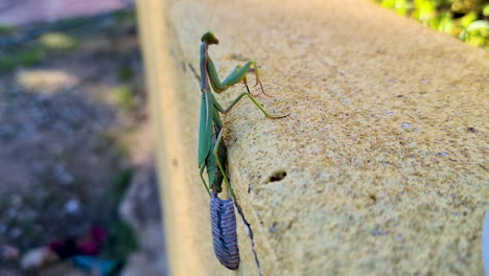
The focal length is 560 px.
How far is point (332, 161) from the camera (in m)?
0.17
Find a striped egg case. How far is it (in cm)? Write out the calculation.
Pixel: (225, 231)
Opposite edges: (213, 192), (230, 269)
Size in pixels = sqrt((230 - 213)^2 + (269 - 192)^2) = 79 px
True size ≈ 2.5 cm
Depth = focal length * true size / size in pixels = 560 * 2.5 / 79 = 17.7 cm
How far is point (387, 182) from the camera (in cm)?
16.6
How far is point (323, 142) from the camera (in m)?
0.18
